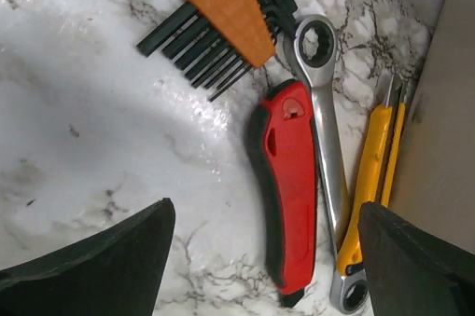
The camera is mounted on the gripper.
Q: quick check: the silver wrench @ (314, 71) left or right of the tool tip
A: Right
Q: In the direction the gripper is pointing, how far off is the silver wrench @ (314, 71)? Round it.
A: 10 centimeters
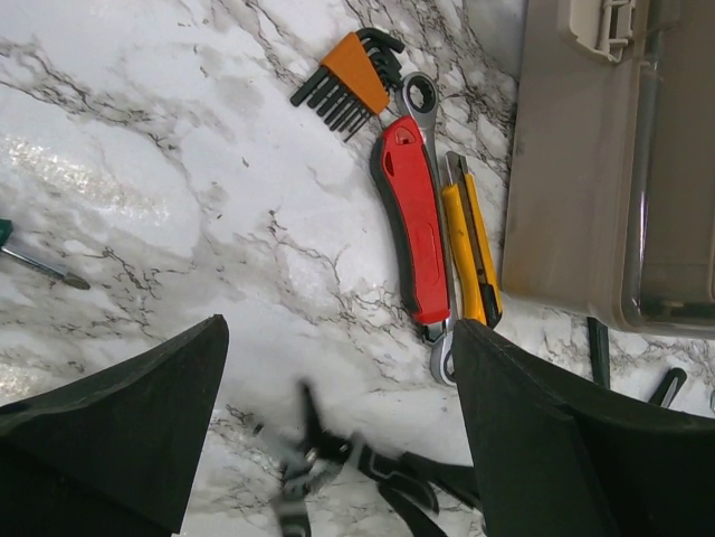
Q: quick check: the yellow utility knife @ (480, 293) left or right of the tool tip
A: Right
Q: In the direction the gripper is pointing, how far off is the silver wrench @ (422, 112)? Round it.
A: 21 centimeters
